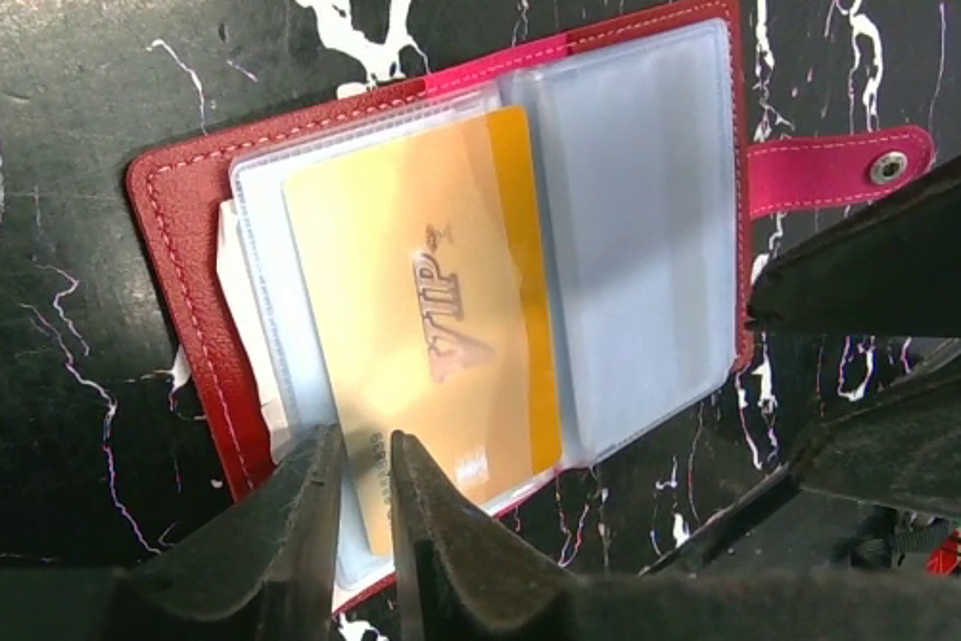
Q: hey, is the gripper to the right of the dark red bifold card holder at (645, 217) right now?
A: no
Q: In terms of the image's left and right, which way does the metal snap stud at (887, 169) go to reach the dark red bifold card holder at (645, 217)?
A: left
